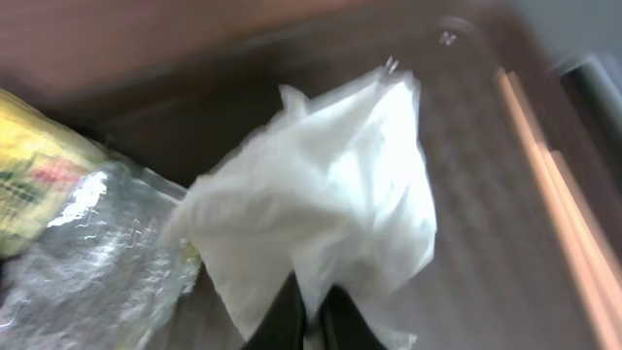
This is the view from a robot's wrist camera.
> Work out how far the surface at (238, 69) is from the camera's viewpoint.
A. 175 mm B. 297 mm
A.
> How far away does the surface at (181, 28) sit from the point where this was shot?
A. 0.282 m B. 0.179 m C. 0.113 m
B.
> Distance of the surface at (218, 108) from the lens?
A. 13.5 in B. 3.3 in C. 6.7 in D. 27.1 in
C.
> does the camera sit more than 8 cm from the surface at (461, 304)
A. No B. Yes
B.
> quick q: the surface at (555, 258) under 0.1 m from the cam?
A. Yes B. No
B.
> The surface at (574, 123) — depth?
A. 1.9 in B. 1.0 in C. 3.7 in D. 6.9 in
D.
